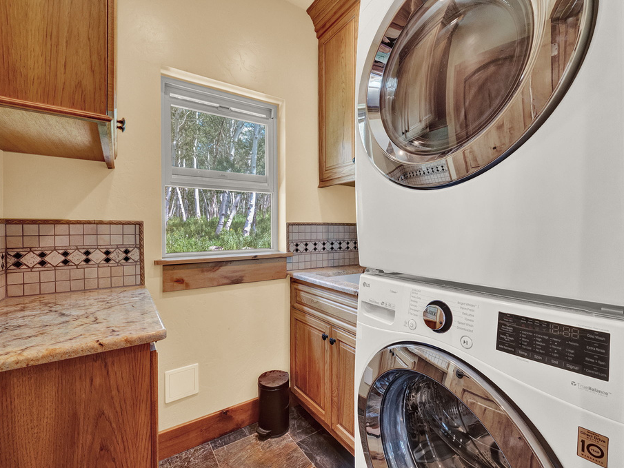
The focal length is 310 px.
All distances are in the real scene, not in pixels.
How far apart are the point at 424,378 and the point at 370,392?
15cm

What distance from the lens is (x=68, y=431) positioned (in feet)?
2.60

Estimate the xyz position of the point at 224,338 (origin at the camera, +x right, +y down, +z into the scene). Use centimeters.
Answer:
(-51, 61, 177)

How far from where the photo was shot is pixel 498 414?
0.56 m

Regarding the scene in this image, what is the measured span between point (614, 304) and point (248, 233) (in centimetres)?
178

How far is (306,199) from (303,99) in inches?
26.6

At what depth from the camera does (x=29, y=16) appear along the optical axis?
0.79m

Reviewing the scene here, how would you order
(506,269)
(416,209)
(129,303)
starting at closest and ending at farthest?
(506,269)
(416,209)
(129,303)

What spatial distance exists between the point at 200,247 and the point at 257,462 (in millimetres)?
1163

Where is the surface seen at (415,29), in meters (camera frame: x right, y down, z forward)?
(0.27, -0.53, 0.79)

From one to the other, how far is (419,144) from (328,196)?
1.44 m

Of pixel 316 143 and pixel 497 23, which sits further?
pixel 316 143

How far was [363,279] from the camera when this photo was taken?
89cm

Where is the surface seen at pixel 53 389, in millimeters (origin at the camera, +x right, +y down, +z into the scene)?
(-650, 392, 778)

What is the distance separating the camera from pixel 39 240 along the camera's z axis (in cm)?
133

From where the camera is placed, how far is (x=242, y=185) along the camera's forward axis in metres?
1.96

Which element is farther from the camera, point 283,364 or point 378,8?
point 283,364

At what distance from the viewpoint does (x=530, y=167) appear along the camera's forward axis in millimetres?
539

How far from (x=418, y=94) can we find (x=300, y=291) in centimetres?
136

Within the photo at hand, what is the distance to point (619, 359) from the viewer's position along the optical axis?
44 cm

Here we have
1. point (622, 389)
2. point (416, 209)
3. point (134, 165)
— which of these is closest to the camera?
point (622, 389)

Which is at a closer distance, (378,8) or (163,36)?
(378,8)

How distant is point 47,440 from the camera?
77 cm
